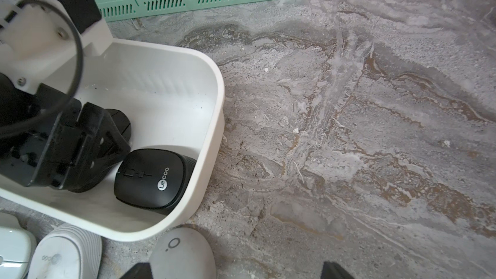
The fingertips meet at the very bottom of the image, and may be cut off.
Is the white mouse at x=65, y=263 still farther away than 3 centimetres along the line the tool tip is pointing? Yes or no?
Yes
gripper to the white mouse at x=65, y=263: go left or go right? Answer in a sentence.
Compared with the jaws, the white mouse at x=65, y=263 is off to the left.
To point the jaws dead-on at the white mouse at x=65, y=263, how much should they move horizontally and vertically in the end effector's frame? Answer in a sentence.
To center the white mouse at x=65, y=263 on the tool axis, the gripper moves 15.9 centimetres left and 7.2 centimetres down.
